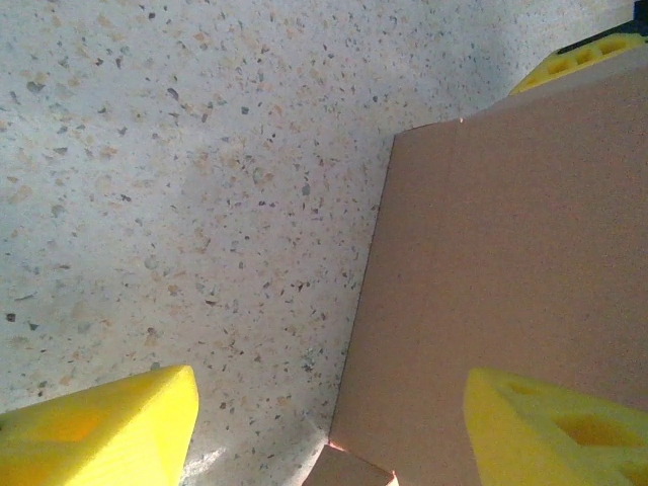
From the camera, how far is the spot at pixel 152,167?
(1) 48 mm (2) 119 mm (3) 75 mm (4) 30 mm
2
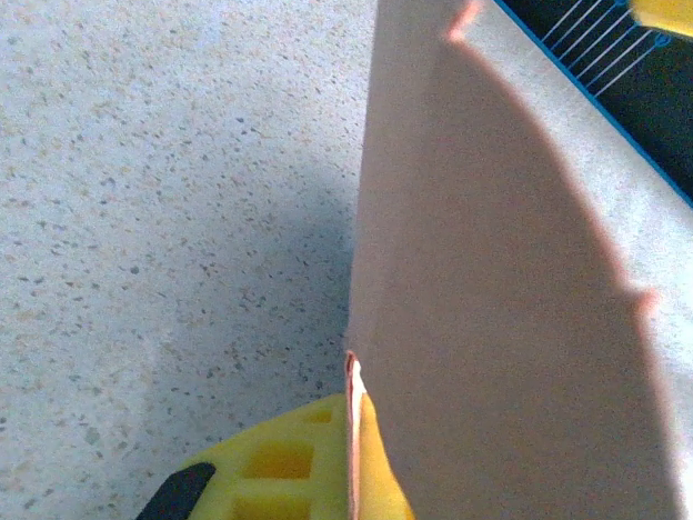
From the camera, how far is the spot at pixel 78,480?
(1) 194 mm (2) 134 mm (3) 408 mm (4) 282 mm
2
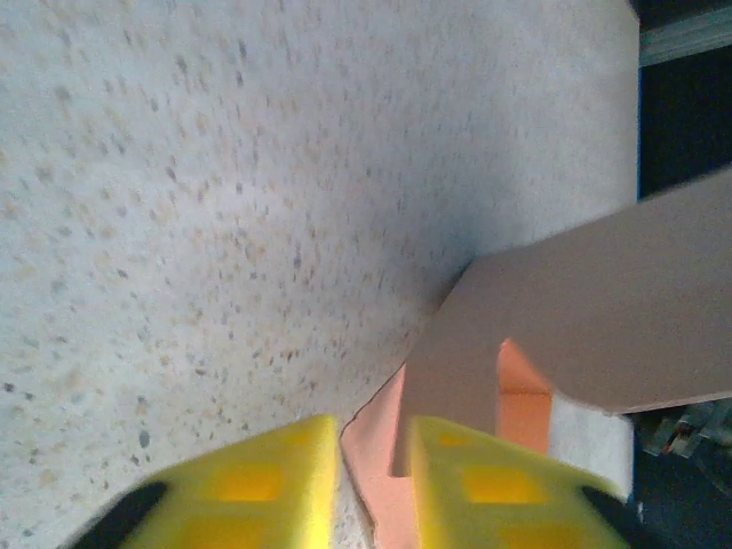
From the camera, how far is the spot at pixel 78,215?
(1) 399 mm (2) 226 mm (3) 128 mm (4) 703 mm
3
